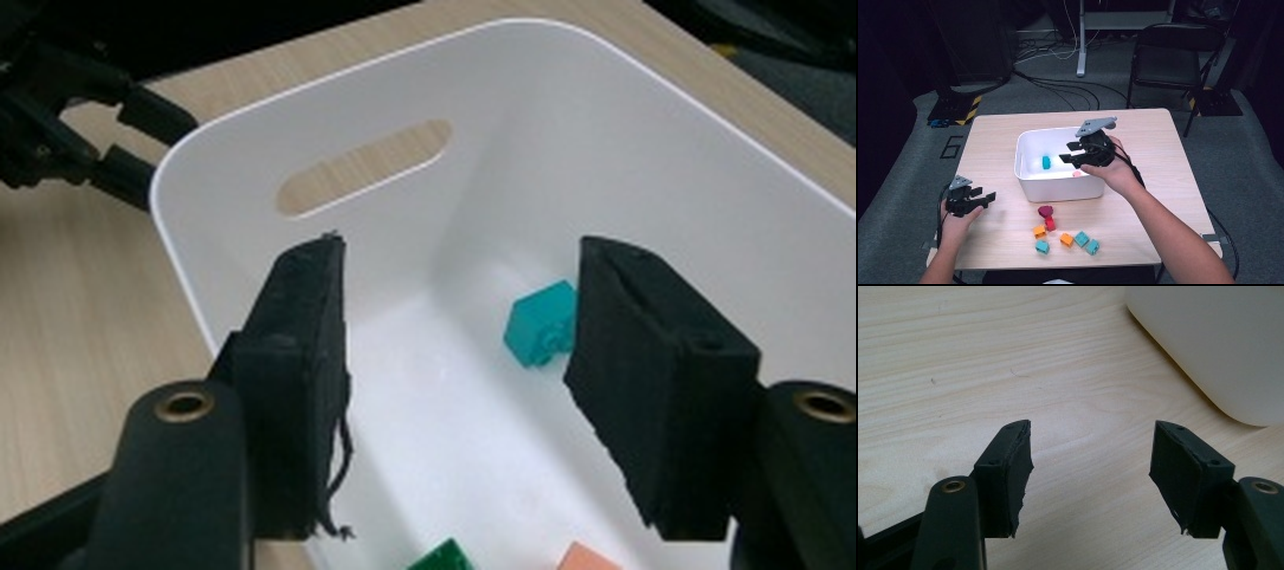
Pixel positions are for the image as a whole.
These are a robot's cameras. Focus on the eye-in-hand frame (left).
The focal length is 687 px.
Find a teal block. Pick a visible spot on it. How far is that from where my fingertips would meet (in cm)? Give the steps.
Where the fingertips would meet: pixel (456, 285), depth ≈ 11.2 cm
Teal block: pixel (539, 322), depth ≈ 31.4 cm
Forward = object depth − fingertip depth = 31.4 − 11.2 = 20.2 cm
Right of the fingertips ≈ 5.4 cm
Down from the fingertips ≈ 2.9 cm
Distance = √(forward² + right² + down²) = √(20.2² + 5.4² + 2.9²) = 21.1 cm
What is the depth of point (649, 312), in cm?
7.9
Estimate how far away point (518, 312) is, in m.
0.321
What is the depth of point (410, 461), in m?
0.305
